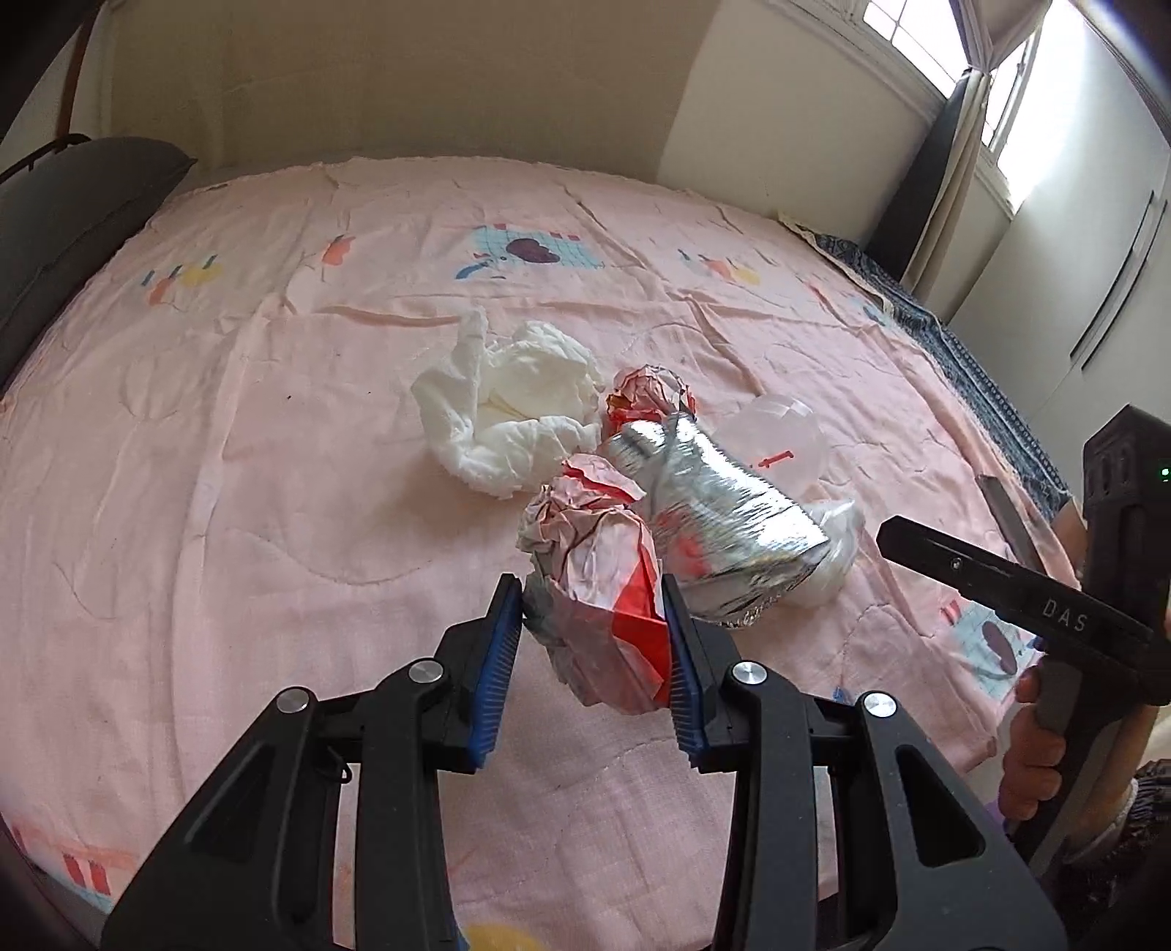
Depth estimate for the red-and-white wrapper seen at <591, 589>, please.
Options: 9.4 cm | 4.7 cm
9.4 cm
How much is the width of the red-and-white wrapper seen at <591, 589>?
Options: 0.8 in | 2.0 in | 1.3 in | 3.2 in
1.3 in
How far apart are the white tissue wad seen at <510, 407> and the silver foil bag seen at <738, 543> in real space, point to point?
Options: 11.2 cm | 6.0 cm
11.2 cm
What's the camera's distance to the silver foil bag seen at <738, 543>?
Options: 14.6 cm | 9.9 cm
14.6 cm
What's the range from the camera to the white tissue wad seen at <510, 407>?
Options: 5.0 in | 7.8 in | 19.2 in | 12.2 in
7.8 in
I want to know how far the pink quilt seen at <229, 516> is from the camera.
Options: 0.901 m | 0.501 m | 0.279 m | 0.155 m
0.155 m
